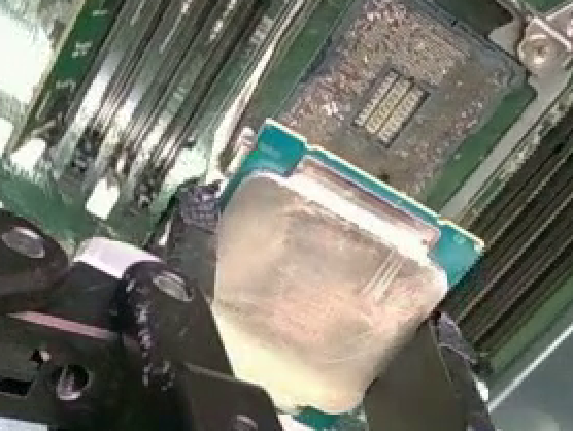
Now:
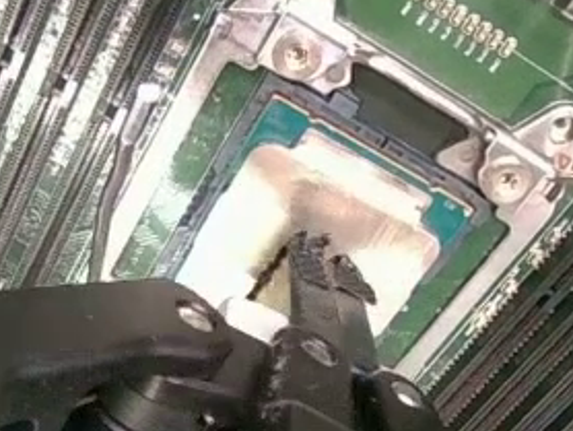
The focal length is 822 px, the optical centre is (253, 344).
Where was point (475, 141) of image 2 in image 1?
[517, 23]
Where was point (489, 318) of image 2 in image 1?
[518, 165]
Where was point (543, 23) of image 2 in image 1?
out of view
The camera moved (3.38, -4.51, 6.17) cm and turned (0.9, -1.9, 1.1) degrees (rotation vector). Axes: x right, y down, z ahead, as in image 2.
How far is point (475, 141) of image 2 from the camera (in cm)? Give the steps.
Same point in image 1: (517, 23)
Lens distortion: small
With the camera's turn undone = (517, 23) rotated by (-0.9, 1.9, -1.1) degrees = (540, 29)
Disparity in y = 29 − 141 = -112 px
Pixels from centre = 29 − 344 = -315 px
Depth = (focal length × move down − pixels from centre × move ahead) ÷ disparity = (822 × (-4.51) − (-315) × 6.17) ÷ (-112) = (-3707.22 − (-1943.55)) ÷ (-112) = -1763.67 ÷ (-112) = 15.7 cm
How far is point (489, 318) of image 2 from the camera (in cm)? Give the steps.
Same point in image 1: (518, 165)
Lens distortion: small
With the camera's turn undone = (518, 165) rotated by (-0.9, 1.9, -1.1) degrees = (544, 171)
Disparity in y = 171 − 318 = -147 px
Pixels from centre = 171 − 344 = -173 px
Depth = (focal length × move down − pixels from centre × move ahead) ÷ disparity = (822 × (-4.51) − (-173) × 6.17) ÷ (-147) = (-3707.22 − (-1067.41)) ÷ (-147) = -2639.81 ÷ (-147) = 18.0 cm
